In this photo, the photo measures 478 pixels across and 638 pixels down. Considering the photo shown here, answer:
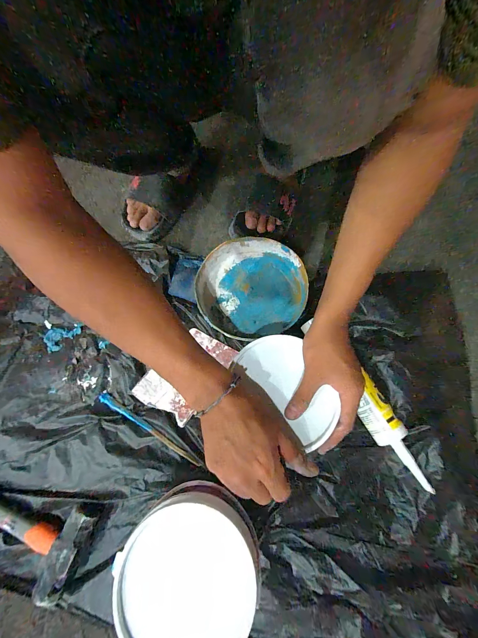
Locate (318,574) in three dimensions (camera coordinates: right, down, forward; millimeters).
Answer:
(110, 354, 360)

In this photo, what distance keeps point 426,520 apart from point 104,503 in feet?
1.546

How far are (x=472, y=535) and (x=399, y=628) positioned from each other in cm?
15.5

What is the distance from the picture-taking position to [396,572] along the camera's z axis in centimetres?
35.9

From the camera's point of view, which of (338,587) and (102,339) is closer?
(338,587)

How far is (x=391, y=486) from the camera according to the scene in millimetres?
394

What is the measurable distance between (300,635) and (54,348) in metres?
0.578

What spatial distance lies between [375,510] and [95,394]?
1.575 ft

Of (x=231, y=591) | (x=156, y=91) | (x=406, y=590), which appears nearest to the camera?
(x=231, y=591)

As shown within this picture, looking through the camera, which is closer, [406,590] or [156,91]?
[406,590]

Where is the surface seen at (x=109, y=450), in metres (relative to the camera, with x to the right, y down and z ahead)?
(-0.209, 0.212, 0.419)

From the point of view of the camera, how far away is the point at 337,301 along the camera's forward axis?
0.318 meters

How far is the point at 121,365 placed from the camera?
1.509 ft

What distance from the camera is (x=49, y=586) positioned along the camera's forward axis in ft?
1.106

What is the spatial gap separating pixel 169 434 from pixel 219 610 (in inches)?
8.47

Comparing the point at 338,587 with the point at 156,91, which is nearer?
the point at 338,587

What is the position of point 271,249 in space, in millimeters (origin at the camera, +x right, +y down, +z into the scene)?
(65, -140, 522)

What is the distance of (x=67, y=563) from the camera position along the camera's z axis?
1.141ft

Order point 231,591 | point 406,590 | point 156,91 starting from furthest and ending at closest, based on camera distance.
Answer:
1. point 156,91
2. point 406,590
3. point 231,591

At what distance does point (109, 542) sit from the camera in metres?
0.375

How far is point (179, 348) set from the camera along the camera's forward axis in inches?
10.48

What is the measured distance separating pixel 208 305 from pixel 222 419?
26.5 centimetres

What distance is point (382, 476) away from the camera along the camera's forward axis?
15.71 inches
